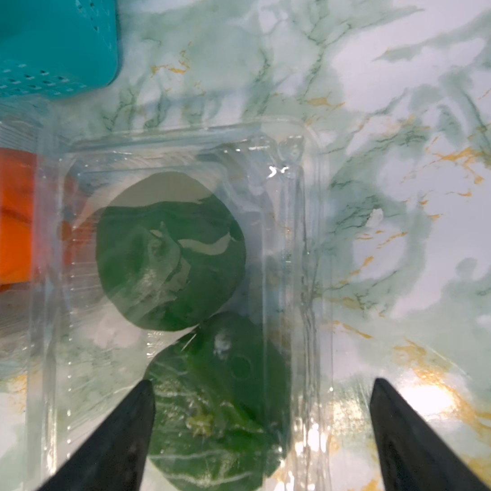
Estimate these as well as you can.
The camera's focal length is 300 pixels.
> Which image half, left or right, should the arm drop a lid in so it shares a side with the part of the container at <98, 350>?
Left
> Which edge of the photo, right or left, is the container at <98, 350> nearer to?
Left
